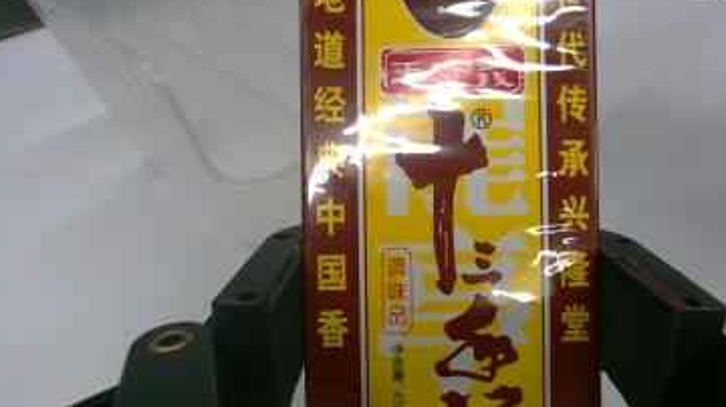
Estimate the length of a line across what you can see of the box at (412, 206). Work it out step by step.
Real size ≈ 5.3 cm
Endpoints: (303, 208), (595, 205)
Size in the image = √((595 − 303)² + (208 − 205)²) = 292 px
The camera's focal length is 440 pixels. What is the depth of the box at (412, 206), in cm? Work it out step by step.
Distance from the camera = focal length × real size / size in the image = 440 × 5.3 / 292 = 8.0 cm
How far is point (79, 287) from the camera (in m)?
0.19
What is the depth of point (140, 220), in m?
0.21
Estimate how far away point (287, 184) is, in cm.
16.1
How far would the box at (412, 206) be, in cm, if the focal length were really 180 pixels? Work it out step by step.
Distance from the camera = focal length × real size / size in the image = 180 × 5.3 / 292 = 3.3 cm
